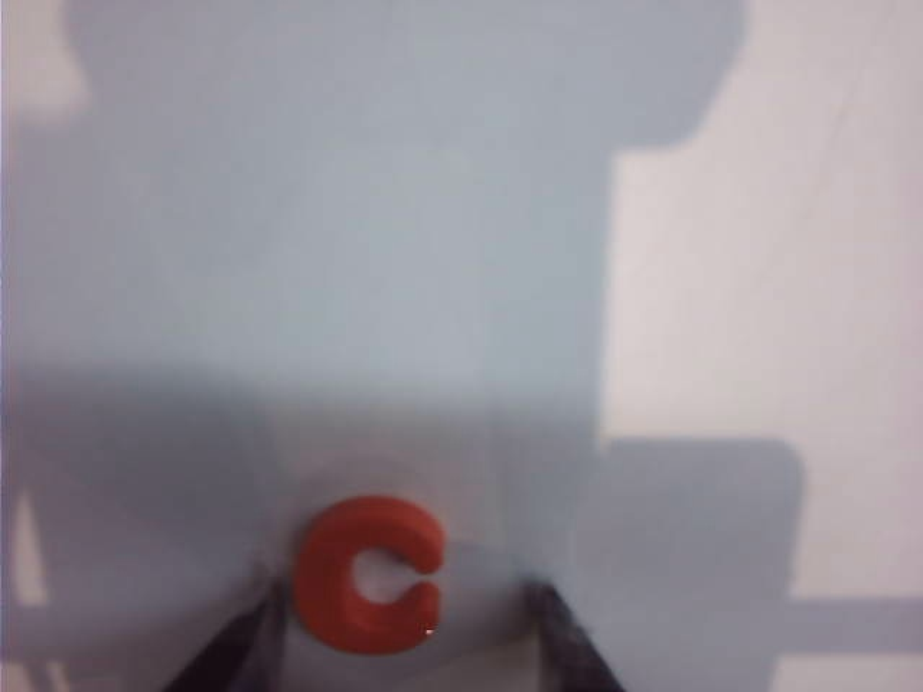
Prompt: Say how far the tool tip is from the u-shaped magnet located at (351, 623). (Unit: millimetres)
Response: 10 millimetres

